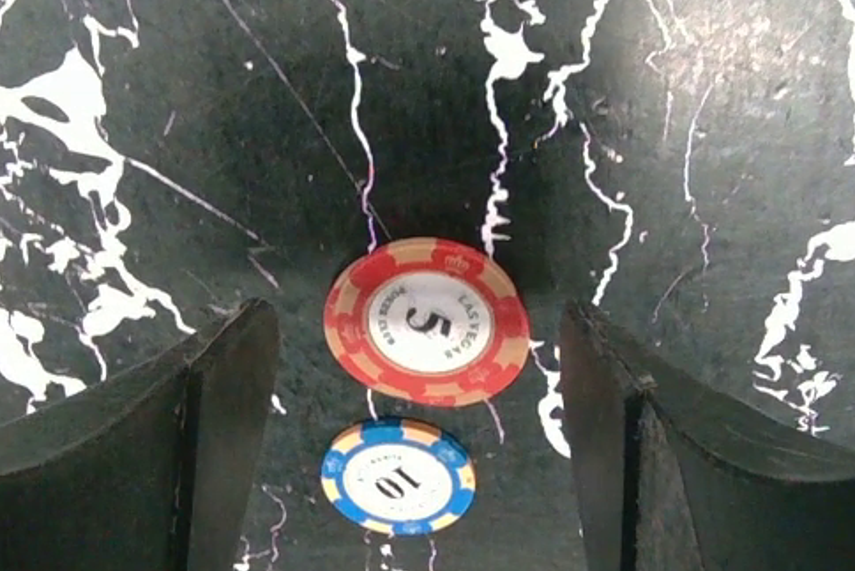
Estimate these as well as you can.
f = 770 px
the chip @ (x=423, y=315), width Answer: ~1.8 inches.
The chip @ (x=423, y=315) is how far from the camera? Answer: ~6.4 inches.
